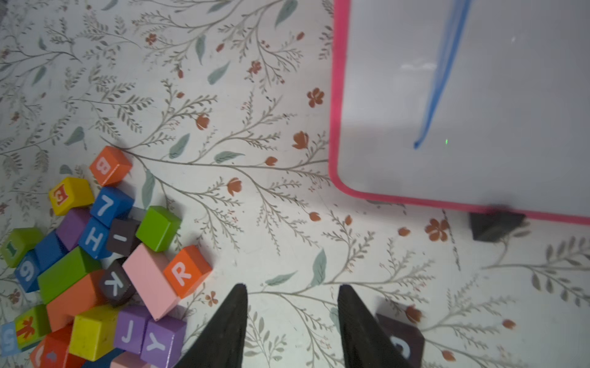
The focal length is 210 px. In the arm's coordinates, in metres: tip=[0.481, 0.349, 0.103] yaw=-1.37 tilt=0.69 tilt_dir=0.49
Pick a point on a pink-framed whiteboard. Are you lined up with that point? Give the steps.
Pink-framed whiteboard: at (510, 110)
Spot straight below the gripper: (315, 266)
Offset right in the picture ≈ 0.097 m
Offset up in the picture ≈ 0.077 m
Picture right, in the arm's axes = (cos(yaw), sin(yaw)) = (cos(-1.37), sin(-1.37)) = (0.199, -0.980)
Picture up, in the arm's axes = (-sin(yaw), cos(yaw)) = (0.980, 0.199)
Move = offset right · picture right + offset up · picture up = 0.097 · (0.199, -0.980) + 0.077 · (0.980, 0.199) = (0.095, -0.080) m
Goal = tip + move = (0.481, 0.349) + (0.095, -0.080) = (0.576, 0.269) m
Length of the move = √(0.095² + (-0.080)²) = 0.124 m
Lined up (within 0.02 m)? 0.124 ≥ 0.02, so no
